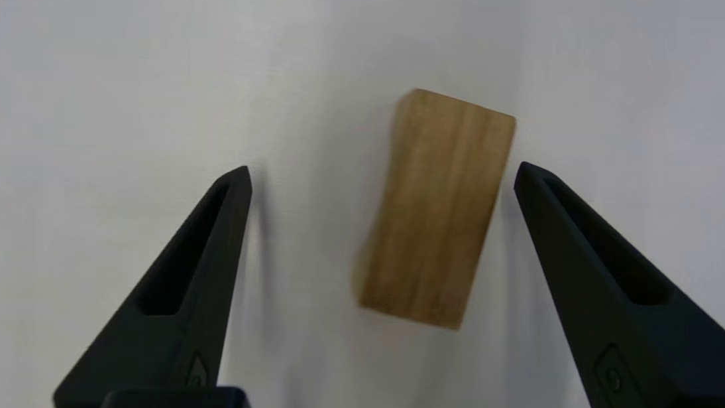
* **the arched building block at (437, 209) depth value:** 4.5 inches
* **Euclidean the point at (240, 9)–the arched building block at (437, 209):** 3.2 inches
* **closer: the point at (201, 279) or the point at (680, 25):** the point at (201, 279)
* **nearest pick (the point at (522, 395), the point at (451, 266)):** the point at (451, 266)
